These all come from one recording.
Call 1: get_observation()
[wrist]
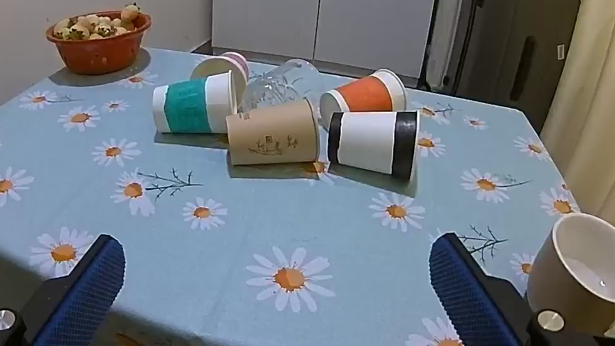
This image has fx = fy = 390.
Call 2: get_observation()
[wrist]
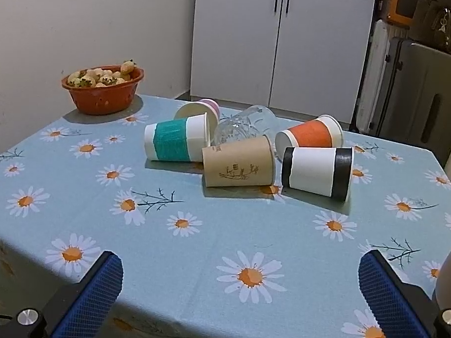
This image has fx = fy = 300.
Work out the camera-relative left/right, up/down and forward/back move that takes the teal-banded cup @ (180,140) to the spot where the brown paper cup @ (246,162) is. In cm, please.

8.9cm right, then 3.2cm down, then 3.8cm back.

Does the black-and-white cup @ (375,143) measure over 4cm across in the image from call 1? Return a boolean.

True

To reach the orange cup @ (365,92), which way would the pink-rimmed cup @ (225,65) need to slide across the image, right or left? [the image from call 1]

Right.

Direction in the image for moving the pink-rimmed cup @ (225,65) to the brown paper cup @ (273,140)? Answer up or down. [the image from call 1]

Down.

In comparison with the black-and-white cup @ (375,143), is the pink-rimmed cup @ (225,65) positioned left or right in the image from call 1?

Left.

